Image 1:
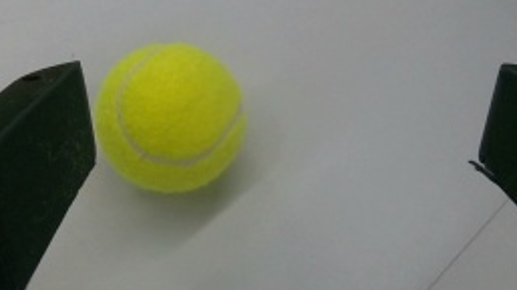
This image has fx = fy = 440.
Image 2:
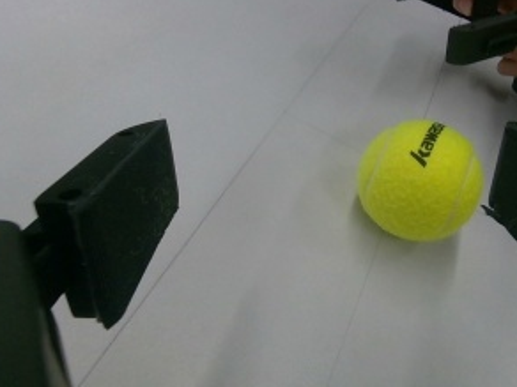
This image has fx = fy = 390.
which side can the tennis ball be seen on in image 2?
right
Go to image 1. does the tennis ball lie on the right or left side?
left
